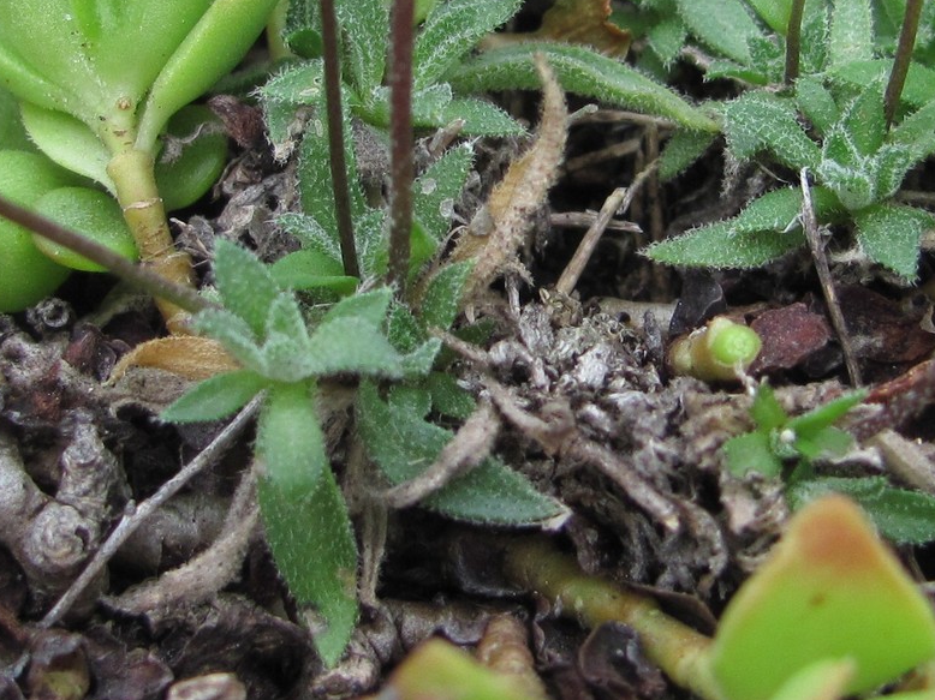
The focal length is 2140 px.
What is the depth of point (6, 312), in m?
0.173
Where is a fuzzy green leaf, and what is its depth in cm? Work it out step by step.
Location: (308, 516)
Edges: (279, 389), (333, 660)
Size in pixels = sqrt((333 - 279)^2 + (660 - 389)^2) = 276 px
True size: about 2.0 cm
Depth = focal length * true size / size in pixels = 2140 * 2.0 / 276 = 15.5 cm
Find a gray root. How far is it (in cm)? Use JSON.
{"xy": [6, 495], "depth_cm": 15.9}
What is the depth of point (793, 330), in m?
0.165
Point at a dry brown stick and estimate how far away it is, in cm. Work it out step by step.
Location: (149, 509)
Edges: (40, 624), (260, 395)
Size in pixels = sqrt((260 - 40)^2 + (624 - 395)^2) = 318 px
True size: about 2.3 cm
Depth = focal length * true size / size in pixels = 2140 * 2.3 / 318 = 15.5 cm
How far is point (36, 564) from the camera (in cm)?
15.6
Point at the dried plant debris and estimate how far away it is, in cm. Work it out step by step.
Location: (514, 195)
Edges: (470, 300), (559, 83)
Size in pixels = sqrt((559 - 470)^2 + (300 - 83)^2) = 235 px
True size: about 1.8 cm
Depth = focal length * true size / size in pixels = 2140 * 1.8 / 235 = 16.4 cm
